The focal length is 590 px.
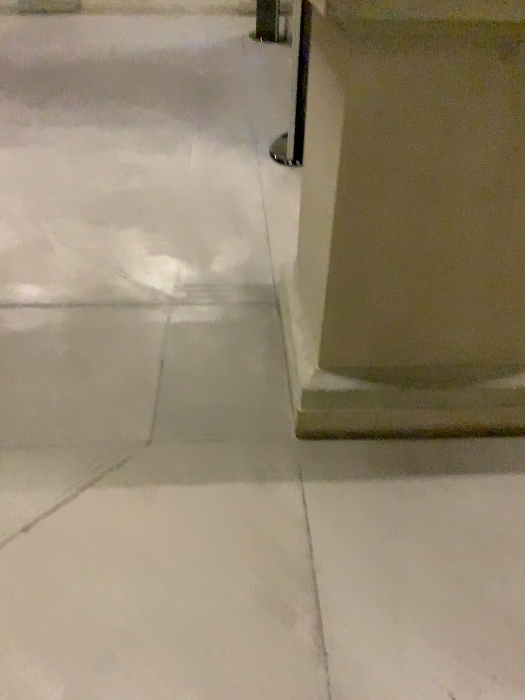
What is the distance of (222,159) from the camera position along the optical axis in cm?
413

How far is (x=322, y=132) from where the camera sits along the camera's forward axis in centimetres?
176

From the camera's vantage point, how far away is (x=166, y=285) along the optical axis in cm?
276

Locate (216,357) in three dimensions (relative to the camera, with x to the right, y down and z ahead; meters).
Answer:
(-0.18, 0.03, 2.31)

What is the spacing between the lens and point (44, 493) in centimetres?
175

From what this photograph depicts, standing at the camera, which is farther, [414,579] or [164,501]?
[164,501]

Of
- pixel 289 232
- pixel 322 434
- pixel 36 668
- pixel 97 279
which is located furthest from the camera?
pixel 289 232

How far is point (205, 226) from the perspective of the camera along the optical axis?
328 centimetres

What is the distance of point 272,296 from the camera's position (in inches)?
107

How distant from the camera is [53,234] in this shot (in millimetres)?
3161

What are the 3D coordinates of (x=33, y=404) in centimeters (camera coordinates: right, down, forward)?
(-80, 19, 206)

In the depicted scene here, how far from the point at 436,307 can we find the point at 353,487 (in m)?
0.60

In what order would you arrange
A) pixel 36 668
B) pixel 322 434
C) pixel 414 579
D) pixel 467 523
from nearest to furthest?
pixel 36 668 → pixel 414 579 → pixel 467 523 → pixel 322 434

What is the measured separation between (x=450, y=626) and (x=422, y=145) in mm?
1188

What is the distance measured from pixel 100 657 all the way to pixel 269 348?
1290mm

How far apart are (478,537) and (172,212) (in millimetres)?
2473

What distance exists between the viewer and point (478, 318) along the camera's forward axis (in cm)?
178

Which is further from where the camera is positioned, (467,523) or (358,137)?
(467,523)

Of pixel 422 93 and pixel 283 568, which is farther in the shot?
pixel 283 568

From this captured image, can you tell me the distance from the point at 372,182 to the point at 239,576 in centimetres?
108

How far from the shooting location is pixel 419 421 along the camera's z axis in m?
1.93

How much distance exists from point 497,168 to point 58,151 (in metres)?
3.67

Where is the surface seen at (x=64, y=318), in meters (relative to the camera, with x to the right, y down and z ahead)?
(-0.84, -0.13, 2.50)
